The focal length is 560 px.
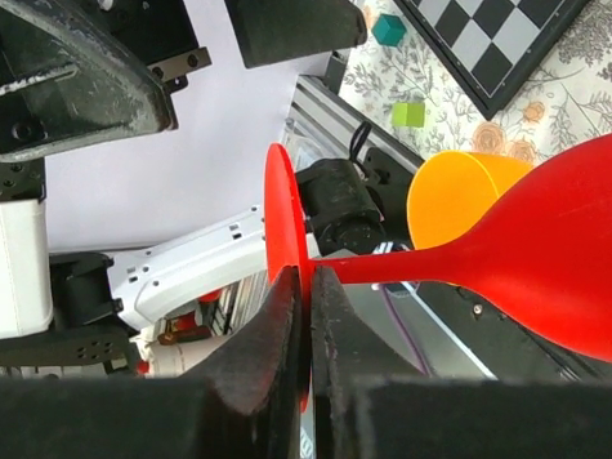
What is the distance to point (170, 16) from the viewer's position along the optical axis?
25.5 centimetres

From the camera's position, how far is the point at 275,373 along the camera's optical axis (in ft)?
0.26

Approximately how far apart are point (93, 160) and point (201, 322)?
45.7cm

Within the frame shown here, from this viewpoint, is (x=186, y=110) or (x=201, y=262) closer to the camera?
(x=201, y=262)

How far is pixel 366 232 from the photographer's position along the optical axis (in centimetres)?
53.4

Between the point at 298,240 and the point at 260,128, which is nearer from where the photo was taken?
the point at 298,240

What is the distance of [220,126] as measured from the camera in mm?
816

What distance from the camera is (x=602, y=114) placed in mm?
431

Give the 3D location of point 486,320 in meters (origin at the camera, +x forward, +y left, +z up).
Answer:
(0.539, -0.174, -0.087)

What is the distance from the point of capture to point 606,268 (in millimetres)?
146

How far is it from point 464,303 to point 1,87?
18.66 inches

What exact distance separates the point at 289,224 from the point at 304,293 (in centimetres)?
3.2

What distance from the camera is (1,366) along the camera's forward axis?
18.69 inches

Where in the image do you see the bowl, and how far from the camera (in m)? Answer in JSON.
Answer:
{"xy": [456, 199], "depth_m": 0.376}

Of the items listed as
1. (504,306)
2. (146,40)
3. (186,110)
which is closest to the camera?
(504,306)

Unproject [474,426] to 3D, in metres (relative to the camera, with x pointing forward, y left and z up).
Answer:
(0.032, -0.010, -0.011)

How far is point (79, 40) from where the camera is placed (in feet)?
0.52

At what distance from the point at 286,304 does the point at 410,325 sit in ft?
1.80
